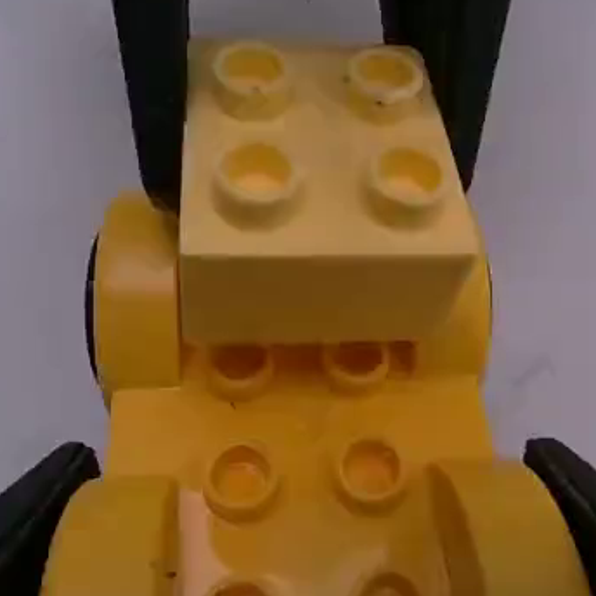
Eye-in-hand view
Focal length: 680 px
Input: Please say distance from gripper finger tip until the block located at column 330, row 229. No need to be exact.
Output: 4 cm
